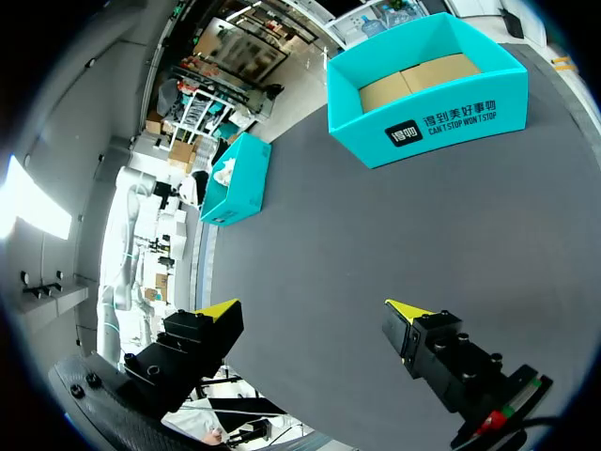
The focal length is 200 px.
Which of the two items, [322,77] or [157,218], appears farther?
[157,218]

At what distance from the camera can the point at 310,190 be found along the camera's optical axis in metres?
0.52

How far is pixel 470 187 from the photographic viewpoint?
246 millimetres

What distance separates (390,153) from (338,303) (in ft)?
1.03

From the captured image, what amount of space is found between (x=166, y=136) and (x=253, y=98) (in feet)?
9.59

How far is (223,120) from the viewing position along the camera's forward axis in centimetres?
322.5

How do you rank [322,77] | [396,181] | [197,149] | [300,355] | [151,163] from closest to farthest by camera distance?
[396,181] < [300,355] < [322,77] < [197,149] < [151,163]

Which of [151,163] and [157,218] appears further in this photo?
[151,163]

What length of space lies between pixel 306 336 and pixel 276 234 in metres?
0.31

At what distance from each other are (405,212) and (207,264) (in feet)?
3.82

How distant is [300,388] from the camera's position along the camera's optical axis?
39.2 cm

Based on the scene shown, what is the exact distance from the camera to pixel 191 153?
2323 mm

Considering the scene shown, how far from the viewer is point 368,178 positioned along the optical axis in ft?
1.31

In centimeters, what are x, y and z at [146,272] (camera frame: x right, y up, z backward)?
(-369.1, -90.0, -314.7)

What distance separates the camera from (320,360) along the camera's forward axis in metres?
0.38

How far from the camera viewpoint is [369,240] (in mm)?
370

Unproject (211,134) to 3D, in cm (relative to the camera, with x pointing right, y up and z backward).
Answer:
(-211.1, 200.3, -334.9)

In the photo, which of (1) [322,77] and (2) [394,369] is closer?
(2) [394,369]

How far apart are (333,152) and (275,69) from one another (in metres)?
5.28

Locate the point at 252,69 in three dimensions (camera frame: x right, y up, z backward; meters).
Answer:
(-1.653, 4.349, -3.802)

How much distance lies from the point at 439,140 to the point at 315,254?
1.181ft

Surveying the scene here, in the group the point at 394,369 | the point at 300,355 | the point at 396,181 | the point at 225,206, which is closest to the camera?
the point at 394,369

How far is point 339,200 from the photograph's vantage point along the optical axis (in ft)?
1.46
